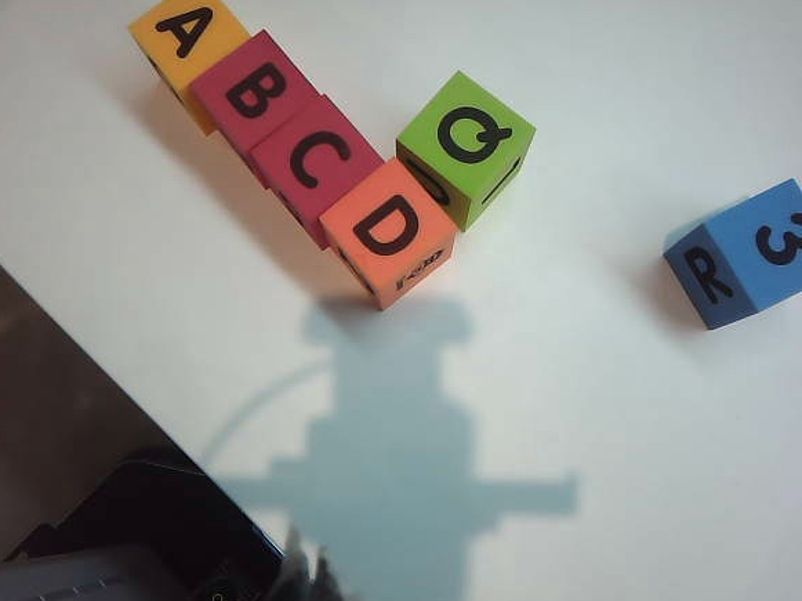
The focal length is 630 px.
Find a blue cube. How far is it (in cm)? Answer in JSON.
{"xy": [736, 265], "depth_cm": 30.1}
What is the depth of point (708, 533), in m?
0.329
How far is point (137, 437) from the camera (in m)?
1.143
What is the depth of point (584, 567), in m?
0.330
